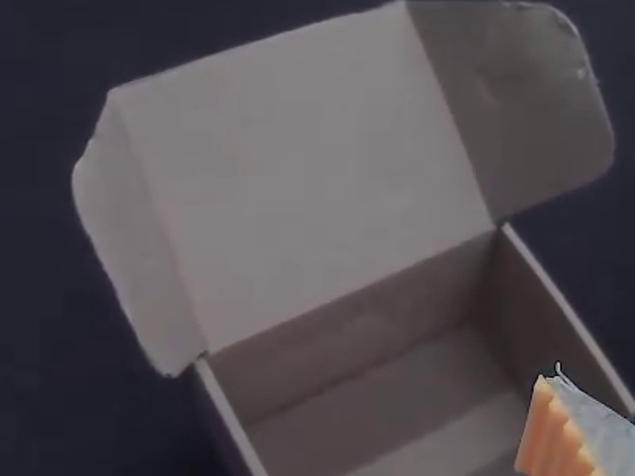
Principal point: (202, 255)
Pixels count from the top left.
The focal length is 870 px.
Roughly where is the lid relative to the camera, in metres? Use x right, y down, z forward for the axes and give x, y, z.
(0.030, -0.036, 0.392)
